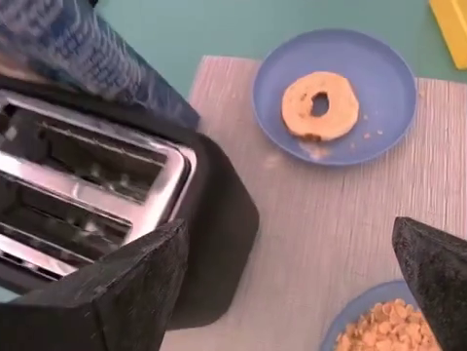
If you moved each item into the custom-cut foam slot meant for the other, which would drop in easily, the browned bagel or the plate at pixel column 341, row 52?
the browned bagel
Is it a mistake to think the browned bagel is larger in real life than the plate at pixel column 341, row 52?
yes
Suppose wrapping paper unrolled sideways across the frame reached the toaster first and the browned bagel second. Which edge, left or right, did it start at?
left
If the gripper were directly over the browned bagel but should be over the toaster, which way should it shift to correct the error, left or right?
left
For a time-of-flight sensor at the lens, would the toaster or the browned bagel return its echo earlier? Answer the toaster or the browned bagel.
the toaster
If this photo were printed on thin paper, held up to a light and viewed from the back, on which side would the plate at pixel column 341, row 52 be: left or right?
left
